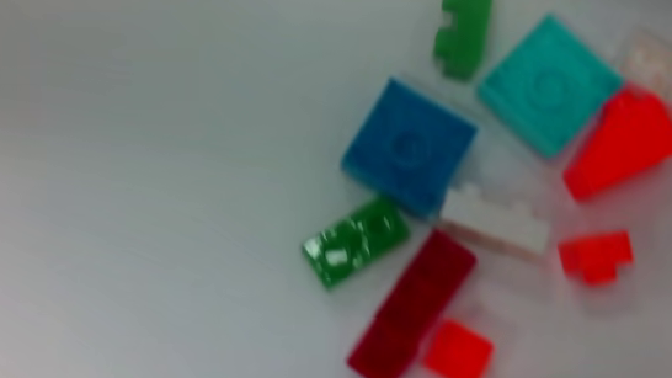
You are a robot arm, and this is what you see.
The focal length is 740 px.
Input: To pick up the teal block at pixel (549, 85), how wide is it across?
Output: 32 mm
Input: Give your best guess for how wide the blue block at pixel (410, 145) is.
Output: 32 mm
